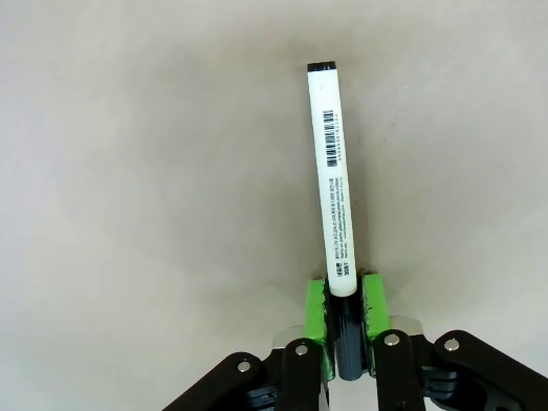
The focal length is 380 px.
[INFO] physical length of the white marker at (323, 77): 3.2 inches
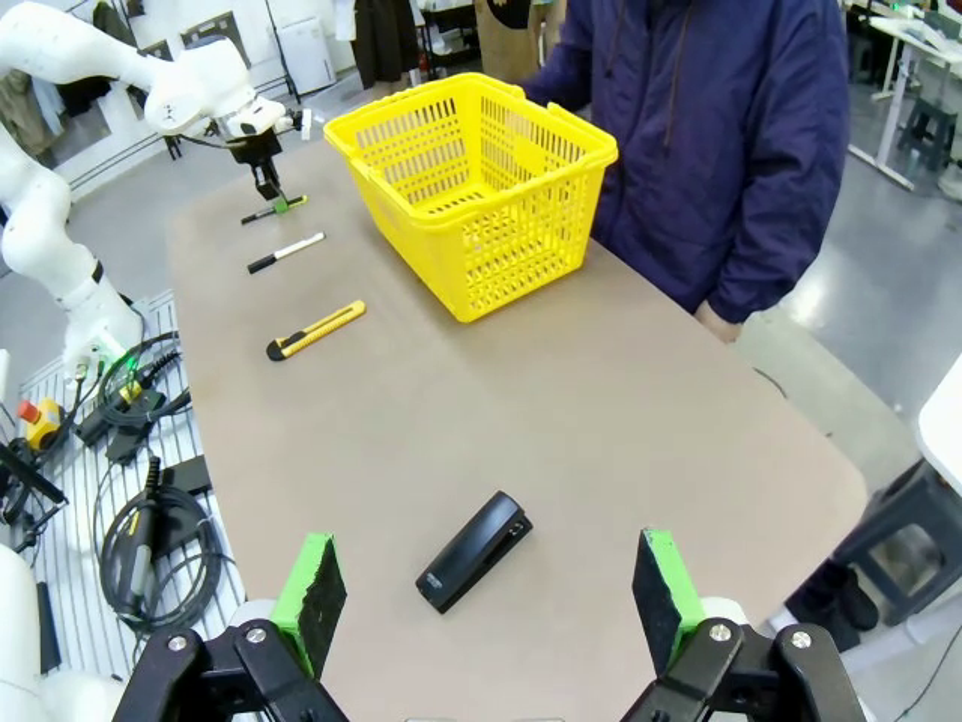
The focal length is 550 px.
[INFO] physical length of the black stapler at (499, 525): 4.4 inches
